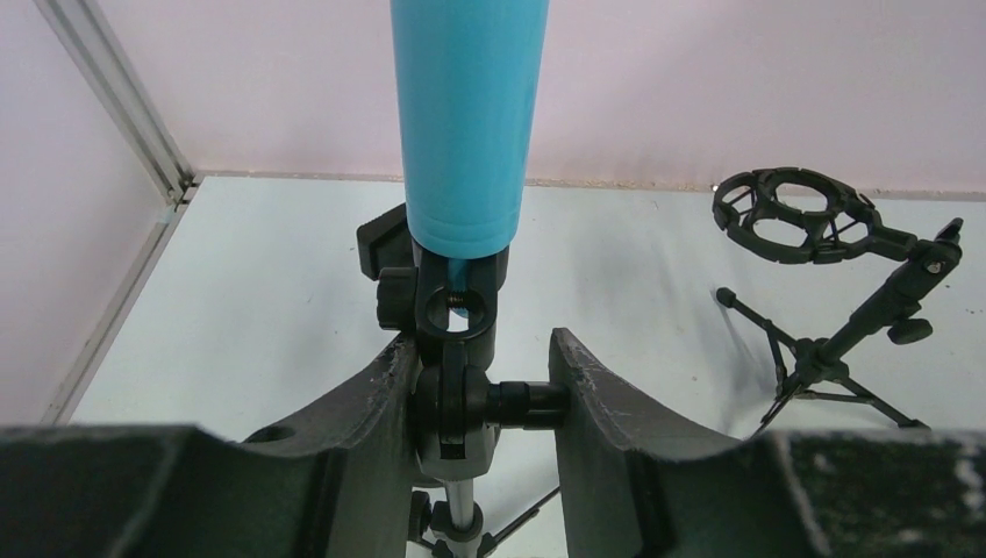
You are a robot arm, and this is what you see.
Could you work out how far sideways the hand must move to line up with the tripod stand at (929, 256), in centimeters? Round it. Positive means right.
+25
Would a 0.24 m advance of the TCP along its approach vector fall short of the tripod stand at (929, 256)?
No.
